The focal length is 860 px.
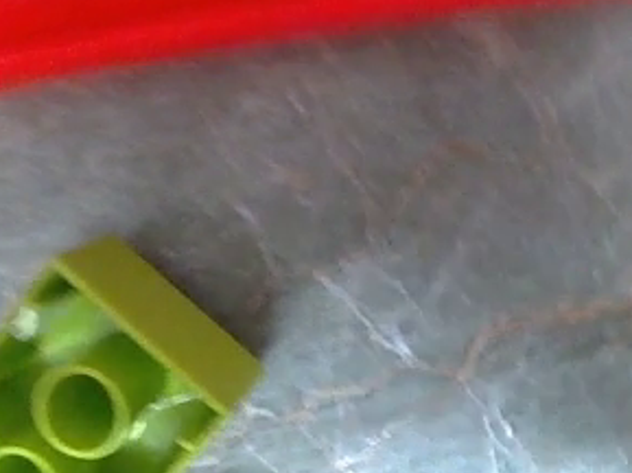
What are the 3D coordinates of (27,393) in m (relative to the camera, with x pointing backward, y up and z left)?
(-0.122, -0.022, 0.041)

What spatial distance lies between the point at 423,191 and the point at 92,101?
0.174 feet

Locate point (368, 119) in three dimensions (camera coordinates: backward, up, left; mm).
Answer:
(-125, 17, -8)

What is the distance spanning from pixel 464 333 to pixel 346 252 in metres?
0.021

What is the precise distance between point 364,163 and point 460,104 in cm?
1.6

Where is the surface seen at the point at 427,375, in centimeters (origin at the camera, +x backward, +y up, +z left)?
(-13.0, -2.1, -1.7)

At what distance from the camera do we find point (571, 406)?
0.126 meters

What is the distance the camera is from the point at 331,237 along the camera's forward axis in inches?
5.07

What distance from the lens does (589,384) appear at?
0.125m

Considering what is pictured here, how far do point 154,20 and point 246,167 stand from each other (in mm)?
40

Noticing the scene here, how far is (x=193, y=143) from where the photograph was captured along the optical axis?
5.13 inches

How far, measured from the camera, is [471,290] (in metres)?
0.126

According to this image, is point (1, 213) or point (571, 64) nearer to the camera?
point (571, 64)

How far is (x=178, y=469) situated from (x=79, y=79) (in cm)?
6.1

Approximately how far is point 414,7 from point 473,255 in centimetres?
4.6

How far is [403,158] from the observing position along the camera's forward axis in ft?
0.409

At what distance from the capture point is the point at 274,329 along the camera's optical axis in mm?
133

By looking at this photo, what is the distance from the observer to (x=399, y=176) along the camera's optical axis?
0.125 m

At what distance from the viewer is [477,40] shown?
0.392ft
